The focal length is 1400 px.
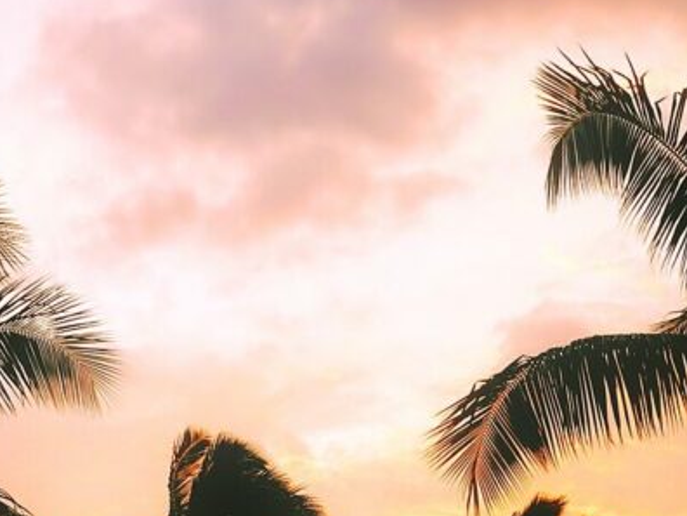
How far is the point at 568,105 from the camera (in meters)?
16.0

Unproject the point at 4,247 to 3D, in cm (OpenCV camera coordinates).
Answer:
(-427, -16, 1742)

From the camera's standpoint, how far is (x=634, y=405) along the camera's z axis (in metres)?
15.3

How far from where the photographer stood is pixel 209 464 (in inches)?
1192

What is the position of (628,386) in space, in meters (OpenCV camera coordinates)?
(2.92, 1.37, 15.29)

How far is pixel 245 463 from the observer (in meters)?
30.4

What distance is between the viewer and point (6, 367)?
17.0 m

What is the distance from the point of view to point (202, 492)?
98.4 feet

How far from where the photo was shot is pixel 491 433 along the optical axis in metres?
15.2

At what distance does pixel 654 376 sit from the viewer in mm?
15345

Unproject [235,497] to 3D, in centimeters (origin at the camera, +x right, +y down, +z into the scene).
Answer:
(-231, 515, 3001)

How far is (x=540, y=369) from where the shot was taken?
598 inches
